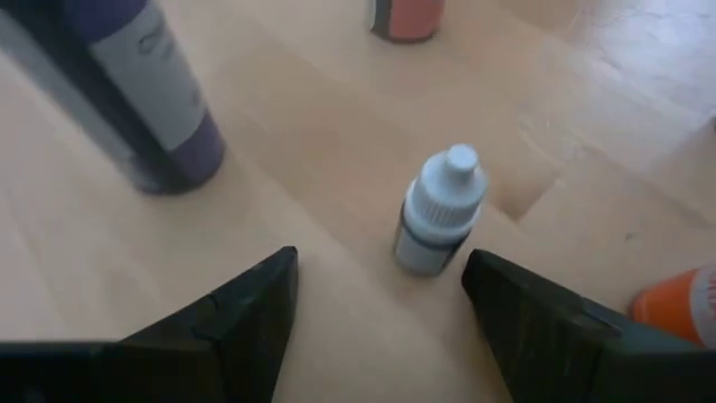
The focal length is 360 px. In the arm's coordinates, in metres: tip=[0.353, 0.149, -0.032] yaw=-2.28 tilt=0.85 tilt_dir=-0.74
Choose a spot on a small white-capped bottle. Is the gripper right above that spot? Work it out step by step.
Small white-capped bottle: at (439, 213)
Going straight down, the gripper lands at: (391, 262)
Error right in the image: about 0.004 m
Error up in the image: about -0.006 m (measured parallel to the ground, though from here the point appears above the landing spot)
Image right, in the arm's axes = (cos(yaw), sin(yaw)) = (cos(-2.28), sin(-2.28)) = (-0.651, -0.759)
Image up, in the arm's axes = (-sin(yaw), cos(yaw)) = (0.759, -0.651)
Move = error right * image right + error up * image up = 0.004 * (-0.651, -0.759) + (-0.006) * (0.759, -0.651) = (-0.007, 0.001) m
Goal = tip + move = (0.353, 0.149) + (-0.007, 0.001) = (0.346, 0.150) m
Length of the move = sqrt((-0.007)^2 + 0.001^2) = 0.007 m
Lined up (within 0.02 m)? 0.007 < 0.02, so yes
